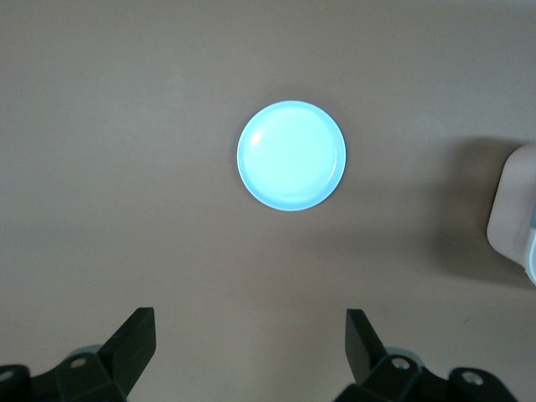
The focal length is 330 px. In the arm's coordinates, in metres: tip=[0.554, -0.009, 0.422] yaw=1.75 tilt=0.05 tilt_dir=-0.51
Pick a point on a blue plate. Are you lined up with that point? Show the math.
Blue plate: pixel (291, 154)
Going straight down, the gripper lands at: (272, 209)
Offset right in the picture ≈ 0.034 m
Offset up in the picture ≈ 0.098 m
Picture right, in the arm's axes = (cos(yaw), sin(yaw)) = (cos(1.75), sin(1.75)) = (-0.178, 0.984)
Picture up, in the arm's axes = (-sin(yaw), cos(yaw)) = (-0.984, -0.178)
Move = offset right * picture right + offset up * picture up = 0.034 * (-0.178, 0.984) + 0.098 * (-0.984, -0.178) = (-0.102, 0.016) m
Target = tip + move = (0.554, -0.009) + (-0.102, 0.016) = (0.452, 0.007) m
Distance to move = sqrt((-0.102)^2 + 0.016^2) = 0.103 m
Lined up (within 0.02 m)? 0.103 >= 0.02, so no
